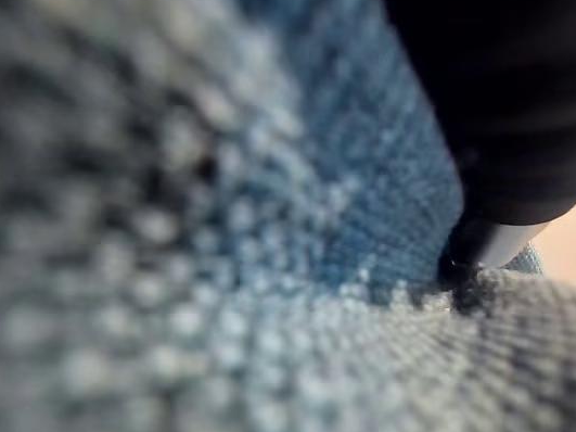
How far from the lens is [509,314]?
0.09 m

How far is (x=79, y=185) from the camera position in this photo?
56mm

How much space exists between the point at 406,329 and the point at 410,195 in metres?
0.03

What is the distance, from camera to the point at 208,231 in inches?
2.54

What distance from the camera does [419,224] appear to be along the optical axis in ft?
0.25

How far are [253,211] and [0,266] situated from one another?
0.04m

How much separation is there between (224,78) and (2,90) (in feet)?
0.08

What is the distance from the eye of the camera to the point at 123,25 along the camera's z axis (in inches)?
1.80

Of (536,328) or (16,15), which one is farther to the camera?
(536,328)

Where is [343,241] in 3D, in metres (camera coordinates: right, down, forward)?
(0.012, 0.006, 0.071)

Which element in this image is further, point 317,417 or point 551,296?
point 551,296

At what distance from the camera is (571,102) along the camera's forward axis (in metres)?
0.05

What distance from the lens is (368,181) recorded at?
7.0cm

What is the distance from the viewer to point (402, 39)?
6.2 cm

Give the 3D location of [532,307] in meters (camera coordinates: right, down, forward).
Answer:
(0.065, 0.024, 0.081)

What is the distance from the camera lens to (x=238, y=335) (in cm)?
6.6

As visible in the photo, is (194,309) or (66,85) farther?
(194,309)

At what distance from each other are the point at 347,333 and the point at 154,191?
0.05m

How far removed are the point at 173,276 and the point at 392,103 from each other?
5.4cm

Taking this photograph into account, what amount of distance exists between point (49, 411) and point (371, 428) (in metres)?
0.04

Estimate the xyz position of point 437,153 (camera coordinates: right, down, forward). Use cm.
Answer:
(3.1, -1.3, 6.6)
